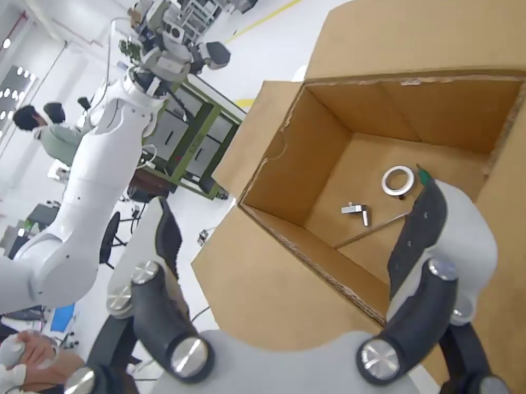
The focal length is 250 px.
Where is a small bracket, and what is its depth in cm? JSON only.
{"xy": [358, 210], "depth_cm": 40.7}
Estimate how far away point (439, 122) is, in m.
0.305
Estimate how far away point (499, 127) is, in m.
0.246
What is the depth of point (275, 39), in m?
2.837
